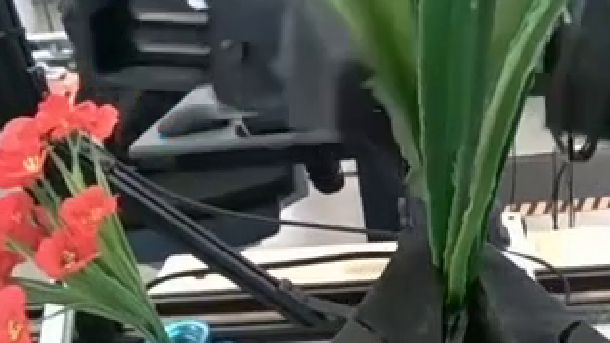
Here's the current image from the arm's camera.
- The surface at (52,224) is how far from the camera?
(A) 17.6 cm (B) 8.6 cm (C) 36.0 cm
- C
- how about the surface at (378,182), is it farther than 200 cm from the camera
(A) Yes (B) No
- B
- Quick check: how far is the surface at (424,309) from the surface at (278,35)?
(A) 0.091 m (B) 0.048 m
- A
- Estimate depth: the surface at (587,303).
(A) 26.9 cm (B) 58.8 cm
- B
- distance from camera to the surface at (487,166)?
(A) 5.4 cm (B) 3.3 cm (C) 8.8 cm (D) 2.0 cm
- C
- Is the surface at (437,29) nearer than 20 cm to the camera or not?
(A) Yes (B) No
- A
